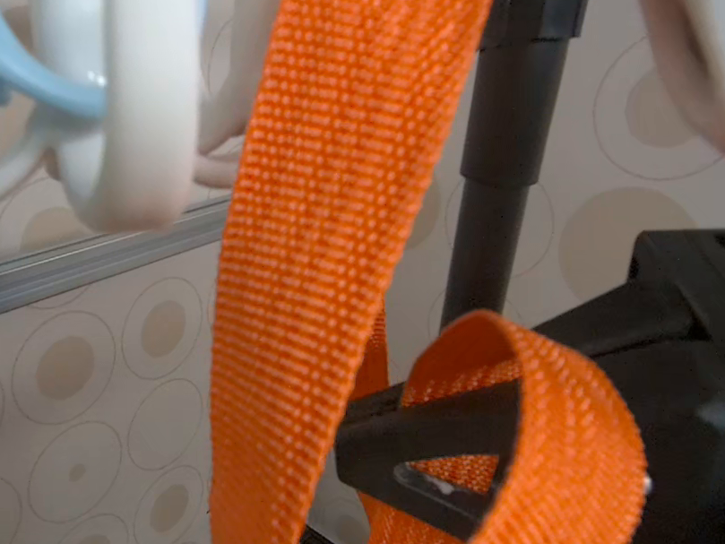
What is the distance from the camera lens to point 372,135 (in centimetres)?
7.3

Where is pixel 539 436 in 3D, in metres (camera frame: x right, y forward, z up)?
(0.024, 0.092, -0.023)

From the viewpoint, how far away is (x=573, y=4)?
20.2cm

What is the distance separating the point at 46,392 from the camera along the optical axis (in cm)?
48.7

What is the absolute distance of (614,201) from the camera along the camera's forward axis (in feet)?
1.862

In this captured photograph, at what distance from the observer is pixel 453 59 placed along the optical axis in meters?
0.074

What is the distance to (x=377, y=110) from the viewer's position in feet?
0.242

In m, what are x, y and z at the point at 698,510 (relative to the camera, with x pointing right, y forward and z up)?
(0.060, 0.121, -0.042)

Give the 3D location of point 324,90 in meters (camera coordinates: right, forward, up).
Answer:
(-0.005, 0.074, 0.020)

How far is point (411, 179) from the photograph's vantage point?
0.073m

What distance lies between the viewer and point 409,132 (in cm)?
7.3

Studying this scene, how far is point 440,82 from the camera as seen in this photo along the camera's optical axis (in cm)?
7.4
